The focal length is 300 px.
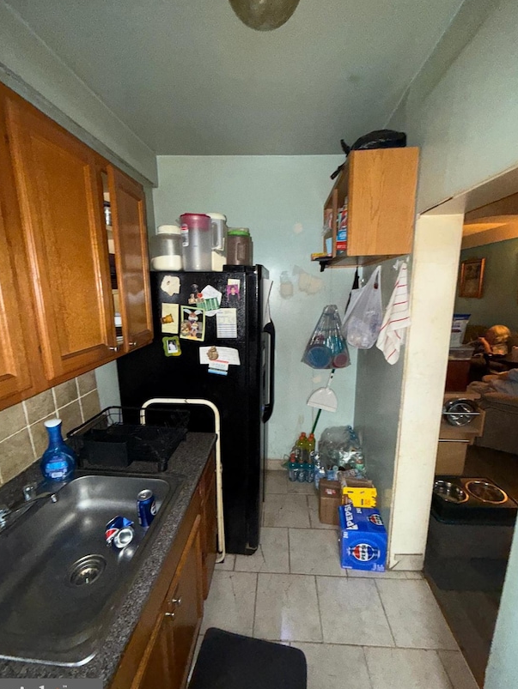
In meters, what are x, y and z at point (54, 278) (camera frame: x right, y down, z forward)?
(-0.61, -0.20, 0.90)

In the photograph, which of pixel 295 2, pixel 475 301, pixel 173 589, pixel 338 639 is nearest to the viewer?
pixel 295 2

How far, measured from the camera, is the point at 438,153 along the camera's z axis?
3.97 ft

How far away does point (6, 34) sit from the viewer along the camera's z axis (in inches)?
41.8

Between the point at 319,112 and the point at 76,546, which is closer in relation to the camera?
the point at 76,546

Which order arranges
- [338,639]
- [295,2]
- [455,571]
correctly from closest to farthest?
1. [295,2]
2. [338,639]
3. [455,571]

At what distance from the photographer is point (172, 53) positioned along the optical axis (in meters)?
1.28

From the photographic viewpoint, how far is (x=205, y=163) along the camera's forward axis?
7.32 feet

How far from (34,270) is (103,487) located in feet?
2.91

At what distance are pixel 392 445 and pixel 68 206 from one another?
5.92ft

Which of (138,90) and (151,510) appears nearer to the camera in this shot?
(151,510)

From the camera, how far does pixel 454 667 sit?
125 centimetres

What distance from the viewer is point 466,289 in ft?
14.5

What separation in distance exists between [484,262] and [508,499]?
3460 mm

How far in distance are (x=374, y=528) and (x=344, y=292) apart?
1608 mm

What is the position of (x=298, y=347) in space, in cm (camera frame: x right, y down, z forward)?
(32, 2, 243)

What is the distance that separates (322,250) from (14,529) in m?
2.29

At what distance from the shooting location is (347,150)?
5.30 ft

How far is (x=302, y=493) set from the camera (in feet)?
7.76

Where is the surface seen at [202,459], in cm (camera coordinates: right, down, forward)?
(-26, 52, 134)

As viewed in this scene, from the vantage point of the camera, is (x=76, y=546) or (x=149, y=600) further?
(x=76, y=546)

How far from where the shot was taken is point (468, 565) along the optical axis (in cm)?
170

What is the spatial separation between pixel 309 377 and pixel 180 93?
1979 millimetres
